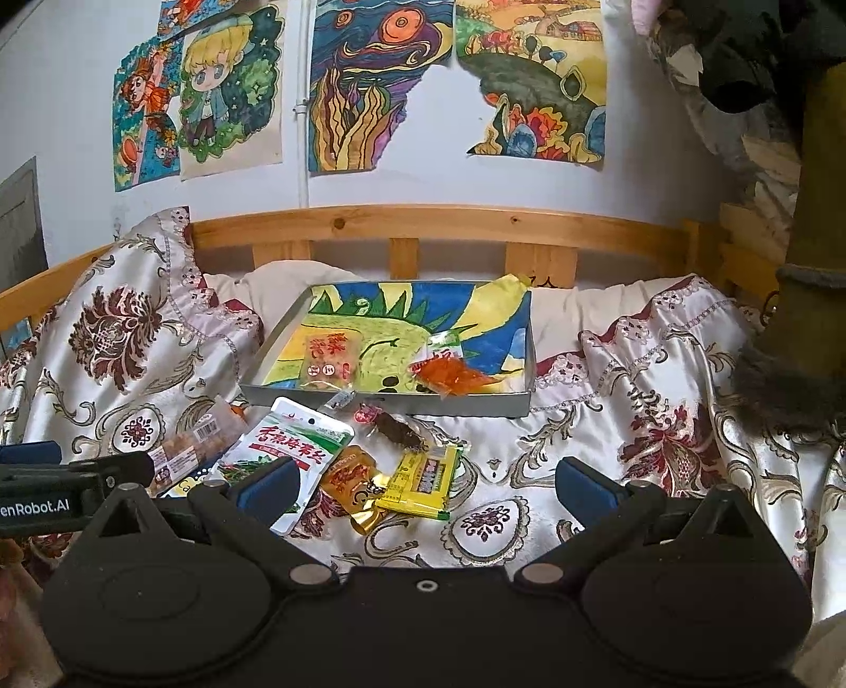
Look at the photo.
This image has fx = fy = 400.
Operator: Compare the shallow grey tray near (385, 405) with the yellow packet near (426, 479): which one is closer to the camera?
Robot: yellow packet
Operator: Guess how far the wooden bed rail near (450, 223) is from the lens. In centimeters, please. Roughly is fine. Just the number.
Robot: 59
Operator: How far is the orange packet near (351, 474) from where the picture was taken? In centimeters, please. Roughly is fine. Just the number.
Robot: 35
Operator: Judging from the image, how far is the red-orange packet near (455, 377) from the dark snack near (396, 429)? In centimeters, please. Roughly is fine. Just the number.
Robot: 9
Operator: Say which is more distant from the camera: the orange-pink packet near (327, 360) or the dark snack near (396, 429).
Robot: orange-pink packet
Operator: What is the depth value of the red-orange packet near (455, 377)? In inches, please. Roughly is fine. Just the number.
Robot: 17
